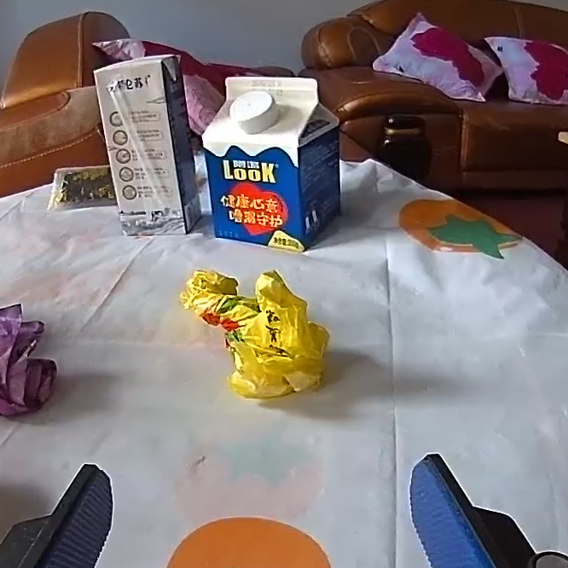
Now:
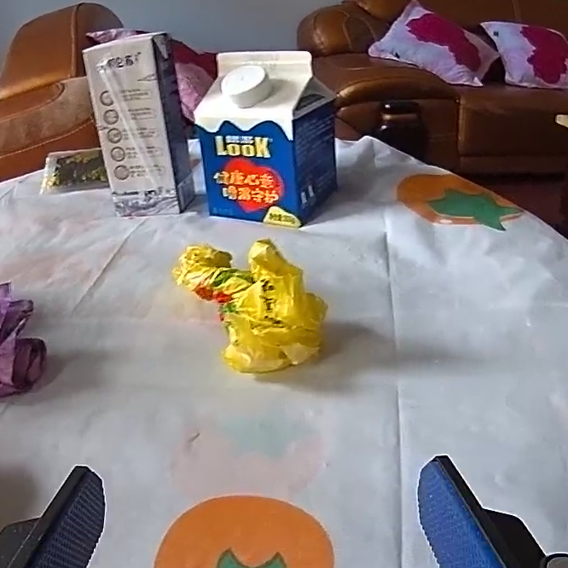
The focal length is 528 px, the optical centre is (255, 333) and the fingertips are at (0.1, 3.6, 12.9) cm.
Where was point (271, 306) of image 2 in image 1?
[275, 336]
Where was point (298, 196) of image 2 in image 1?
[302, 221]
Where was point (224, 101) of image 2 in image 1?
[232, 126]
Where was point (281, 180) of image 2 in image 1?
[285, 205]
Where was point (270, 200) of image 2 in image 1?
[275, 225]
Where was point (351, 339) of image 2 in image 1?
[351, 367]
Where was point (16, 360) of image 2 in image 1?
[28, 381]
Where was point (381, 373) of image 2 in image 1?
[379, 401]
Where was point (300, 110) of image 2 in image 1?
[306, 137]
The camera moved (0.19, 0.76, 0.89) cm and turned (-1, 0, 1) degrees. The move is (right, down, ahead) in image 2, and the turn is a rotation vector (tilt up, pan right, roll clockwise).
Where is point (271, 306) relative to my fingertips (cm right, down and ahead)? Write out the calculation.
Same point in image 1: (275, 336)
Lens distortion: small
With the camera's turn undone = (275, 336) rotated by (1, 0, -1) degrees = (275, 326)
Disparity in y = 326 − 306 = 20 px
Pixels from centre = 326 − 333 = -7 px
Depth = (focal length × move down − pixels from centre × move ahead) ÷ disparity = (528 × 0.76 − (-7) × 0.89) ÷ 20 = (401.28 − (-6.23)) ÷ 20 = 407.51 ÷ 20 = 20.4 cm
Right of the camera = (x − centre x) × depth ÷ focal length = (271 − 255) × 20.4 ÷ 528 = 0.6 cm
Down from the camera = (y − centre y) × depth ÷ focal length = (306 − 333) × 20.4 ÷ 528 = -1.0 cm
Offset = (right, down, depth) − fingertips = (0.6, -1.0, 20.4) − (0.1, 3.6, 12.9) = (0.5, -4.6, 7.5) cm
Between the fingers? no
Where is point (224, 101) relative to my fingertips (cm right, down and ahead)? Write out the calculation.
Same point in image 1: (232, 126)
Lens distortion: too large to triangulate
Depth ≈ 31.3 cm
Right of the camera ≈ -2.0 cm
Down from the camera ≈ -14.8 cm
Offset = (right, down, depth) − fingertips = (-2.0, -14.8, 31.3) − (0.1, 3.6, 12.9) = (-2.1, -18.4, 18.4) cm
Between the fingers? no
